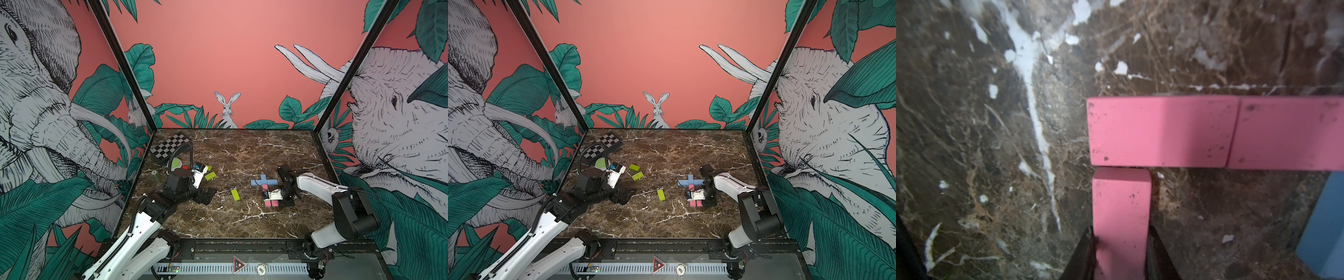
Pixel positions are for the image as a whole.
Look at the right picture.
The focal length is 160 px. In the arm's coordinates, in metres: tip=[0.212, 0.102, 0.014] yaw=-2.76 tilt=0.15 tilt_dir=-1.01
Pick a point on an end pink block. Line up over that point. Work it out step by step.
End pink block: pixel (1160, 131)
Spot straight below the gripper: (1118, 233)
Error right in the picture: about 0.017 m
Error up in the picture: about 0.062 m
Picture right, in the arm's axes = (cos(yaw), sin(yaw)) = (cos(-2.76), sin(-2.76)) = (-0.928, -0.372)
Picture up, in the arm's axes = (-sin(yaw), cos(yaw)) = (0.372, -0.928)
Move = error right * picture right + error up * picture up = 0.017 * (-0.928, -0.372) + 0.062 * (0.372, -0.928) = (0.007, -0.064) m
Goal = tip + move = (0.212, 0.102) + (0.007, -0.064) = (0.219, 0.038) m
Distance to move = sqrt(0.007^2 + (-0.064)^2) = 0.064 m
Already lined up (within 0.02 m)? 0.064 >= 0.02, so no
